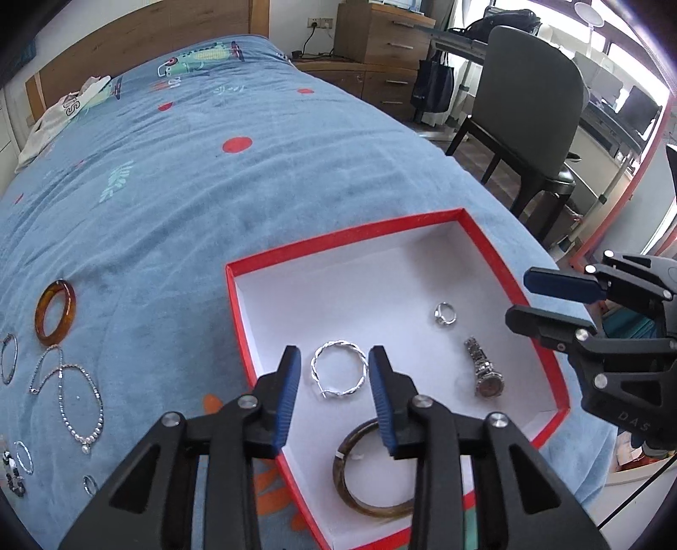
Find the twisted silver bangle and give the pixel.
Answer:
[338,374]

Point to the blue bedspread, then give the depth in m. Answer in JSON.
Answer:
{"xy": [177, 202], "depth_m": 0.239}

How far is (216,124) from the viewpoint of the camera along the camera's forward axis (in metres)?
0.354

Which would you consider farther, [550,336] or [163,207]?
[163,207]

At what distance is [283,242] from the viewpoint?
0.726ft

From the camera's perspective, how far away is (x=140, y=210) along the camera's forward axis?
0.757 feet

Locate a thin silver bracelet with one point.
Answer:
[9,357]

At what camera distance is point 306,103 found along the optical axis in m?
0.425

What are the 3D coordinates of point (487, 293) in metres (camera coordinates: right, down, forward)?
(0.135, 0.008, 0.203)

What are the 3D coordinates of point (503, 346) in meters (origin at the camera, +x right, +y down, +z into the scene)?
(0.143, 0.052, 0.183)

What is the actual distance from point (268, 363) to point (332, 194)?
6.96 inches

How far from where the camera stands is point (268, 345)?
0.572 ft

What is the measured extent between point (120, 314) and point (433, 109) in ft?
5.557

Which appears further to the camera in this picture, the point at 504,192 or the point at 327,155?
the point at 504,192

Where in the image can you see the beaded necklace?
(80, 401)

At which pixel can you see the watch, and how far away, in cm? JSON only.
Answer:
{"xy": [484, 372], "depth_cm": 16.3}

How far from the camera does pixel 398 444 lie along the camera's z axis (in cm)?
6.5

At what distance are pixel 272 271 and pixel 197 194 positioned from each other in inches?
6.06

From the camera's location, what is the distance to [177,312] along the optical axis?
0.176m

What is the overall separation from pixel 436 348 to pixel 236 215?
21.3 cm

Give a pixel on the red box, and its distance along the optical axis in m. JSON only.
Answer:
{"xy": [234, 294], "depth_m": 0.159}

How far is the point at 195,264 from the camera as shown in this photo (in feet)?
0.658

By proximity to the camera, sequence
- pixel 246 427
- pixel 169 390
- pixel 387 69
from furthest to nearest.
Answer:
pixel 387 69 > pixel 169 390 > pixel 246 427
